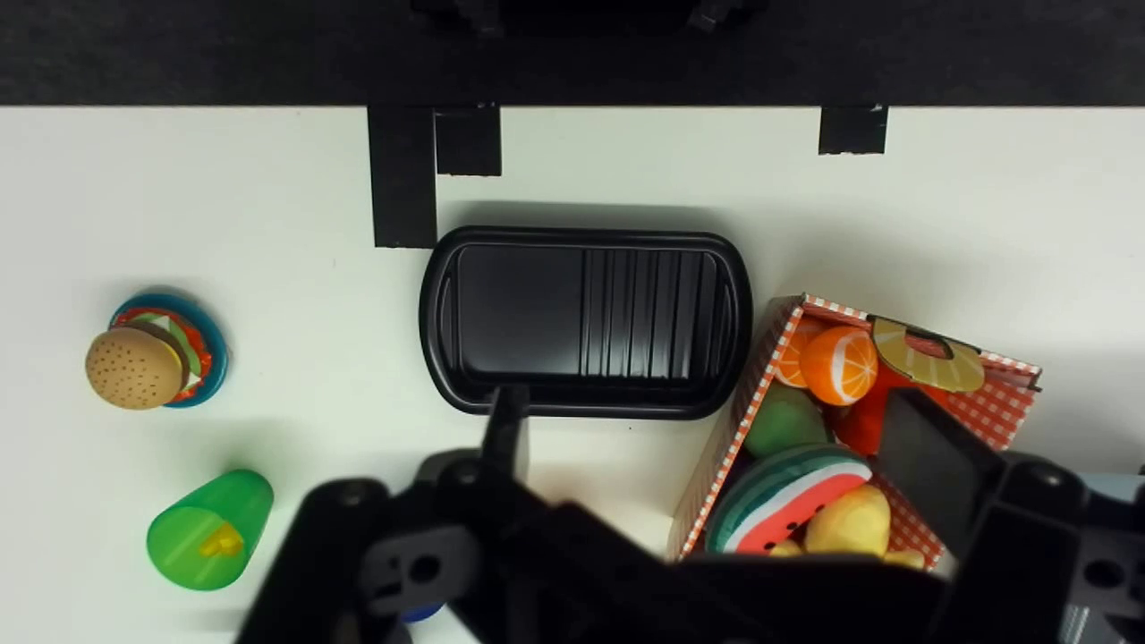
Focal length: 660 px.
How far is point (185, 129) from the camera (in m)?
0.503
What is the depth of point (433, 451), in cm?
57.7
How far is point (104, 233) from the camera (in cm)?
52.5
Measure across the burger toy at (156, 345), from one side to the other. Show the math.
Real size ≈ 9.3 cm
Opposite edges: (156, 293), (156, 406)
Size in the image = 406 − 293 = 113 px
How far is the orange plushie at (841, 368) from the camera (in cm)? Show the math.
Real size ≈ 5.4 cm
Opposite edges: (826, 330), (855, 401)
Size in the image = √((855 − 826)² + (401 − 330)²) = 77 px
Depth = focal length × real size ÷ size in the image = 660 × 5.4 ÷ 77 = 46.3 cm
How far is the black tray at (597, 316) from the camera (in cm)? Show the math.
Real size ≈ 25.6 cm
Opposite edges: (420, 318), (749, 327)
Size in the image = √((749 − 420)² + (327 − 318)²) = 329 px
Depth = focal length × real size ÷ size in the image = 660 × 25.6 ÷ 329 = 51.4 cm
